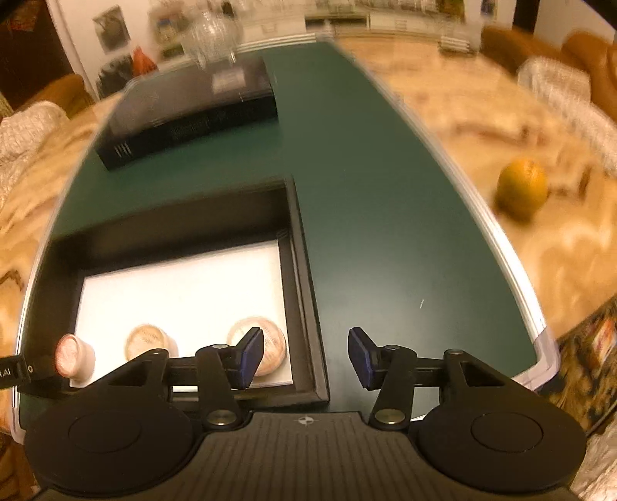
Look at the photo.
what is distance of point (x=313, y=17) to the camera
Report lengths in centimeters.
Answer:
around 135.7 centimetres
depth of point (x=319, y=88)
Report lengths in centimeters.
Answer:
around 41.0 centimetres
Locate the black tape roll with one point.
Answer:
I'd need a view that shows the black tape roll, and this one doesn't.
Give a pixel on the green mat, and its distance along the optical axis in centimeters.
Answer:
(x=378, y=216), 26.4 centimetres
